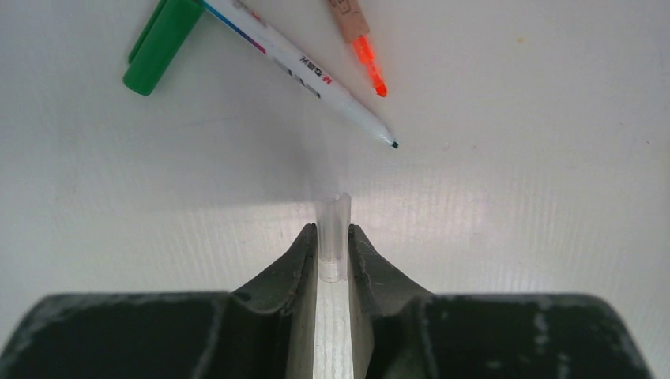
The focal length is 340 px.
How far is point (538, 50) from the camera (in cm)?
15.0
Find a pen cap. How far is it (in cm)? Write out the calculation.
Pixel: (175, 16)
Opposite edges: (142, 31), (175, 52)
Apparent span = √((175 - 142)² + (52 - 31)²) = 39 px
True span ≈ 1.4 cm
Distance from the camera = focal length × true span / apparent span = 340 × 1.4 / 39 = 12.2 cm
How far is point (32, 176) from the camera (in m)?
0.150
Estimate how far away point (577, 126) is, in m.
0.165
